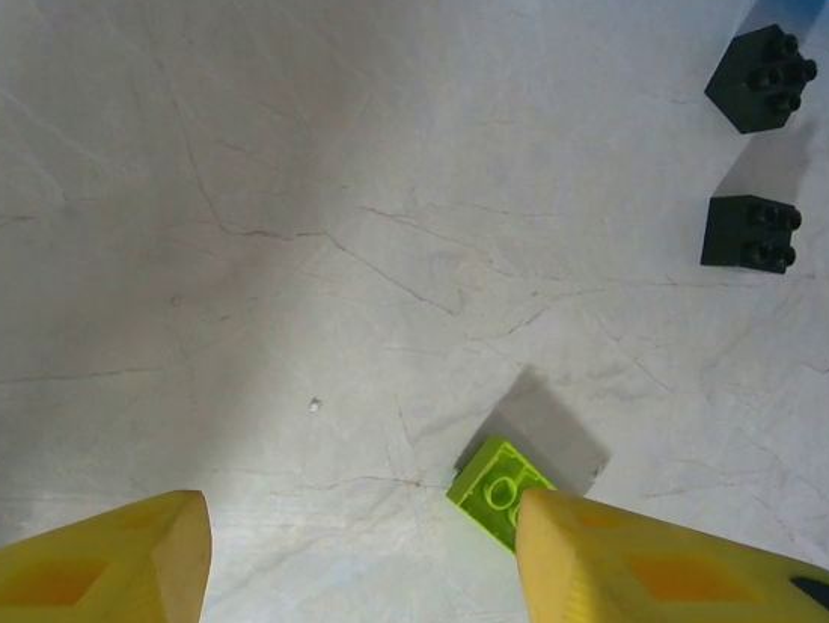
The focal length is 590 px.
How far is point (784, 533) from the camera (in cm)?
31.2
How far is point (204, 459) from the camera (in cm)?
19.9
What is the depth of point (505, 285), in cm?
23.5
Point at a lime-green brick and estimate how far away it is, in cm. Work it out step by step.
Pixel: (498, 474)
Edge pixels: (477, 523), (528, 461)
Span in pixels = √((528 - 477)² + (523 - 461)²) = 80 px
True span ≈ 3.1 cm
Distance from the camera = focal length × true span / span in pixels = 590 × 3.1 / 80 = 22.9 cm
